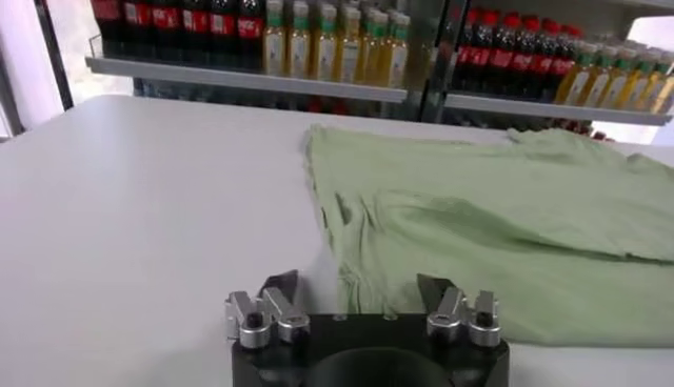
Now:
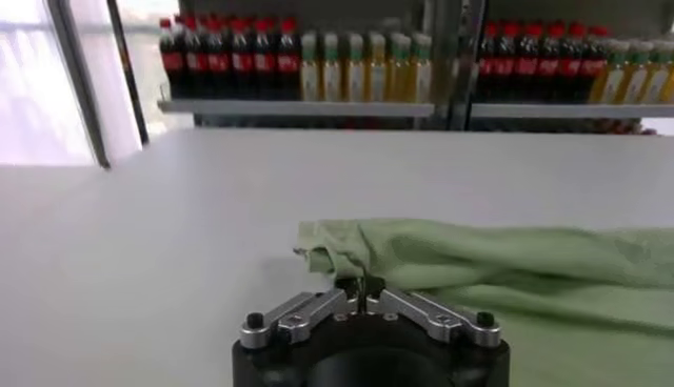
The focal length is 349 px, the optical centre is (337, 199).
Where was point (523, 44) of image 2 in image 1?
[500, 36]
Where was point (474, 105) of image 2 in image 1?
[449, 95]
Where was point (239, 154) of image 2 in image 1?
[192, 136]
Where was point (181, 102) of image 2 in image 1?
[116, 61]
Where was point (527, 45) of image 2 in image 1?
[503, 37]
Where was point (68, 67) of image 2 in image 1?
out of view
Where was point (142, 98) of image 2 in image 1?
[65, 51]
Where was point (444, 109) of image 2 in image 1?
[418, 97]
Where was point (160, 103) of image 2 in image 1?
[89, 60]
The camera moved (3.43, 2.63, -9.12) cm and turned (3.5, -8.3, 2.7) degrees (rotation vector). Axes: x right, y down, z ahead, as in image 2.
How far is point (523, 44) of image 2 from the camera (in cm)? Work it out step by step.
Match in image 1: (500, 36)
Lens distortion: small
With the camera's turn undone = (500, 36) rotated by (-3.5, 8.3, -2.7) degrees = (553, 40)
Disparity in x = 553 - 523 = 30 px
Pixels from centre = 553 - 337 = 216 px
Depth = (focal length * move right - pixels from centre * move ahead) / disparity = (349 * 3.43 - 216 * (-9.12)) / 30 = (1197.07 - (-1969.92)) / 30 = 3166.99 / 30 = 105.6 cm
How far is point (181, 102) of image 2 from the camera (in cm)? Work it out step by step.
Match in image 1: (116, 61)
Lens distortion: small
With the camera's turn undone = (116, 61) rotated by (-3.5, 8.3, -2.7) degrees = (180, 103)
Disparity in x = 180 - 181 = -1 px, too small to triangulate
Depth by eye ≈ 109.8 cm
